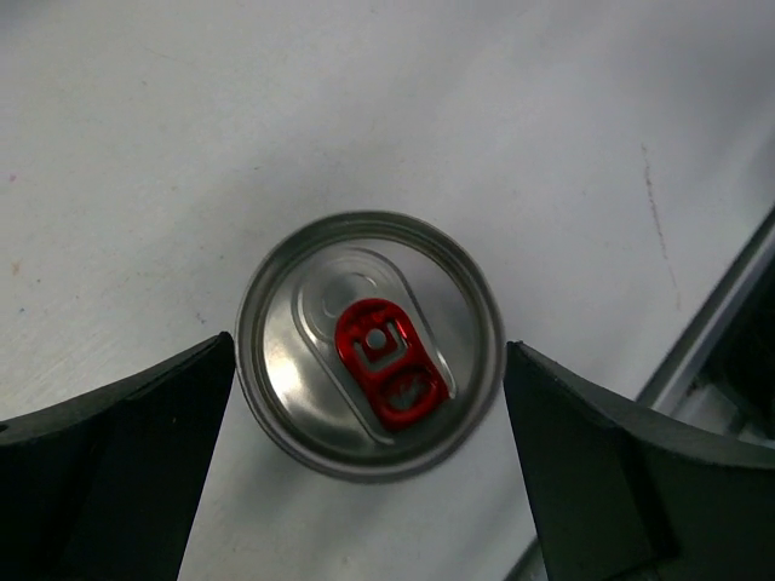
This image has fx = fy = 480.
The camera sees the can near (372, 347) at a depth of 9 cm.
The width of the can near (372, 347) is 5 cm.
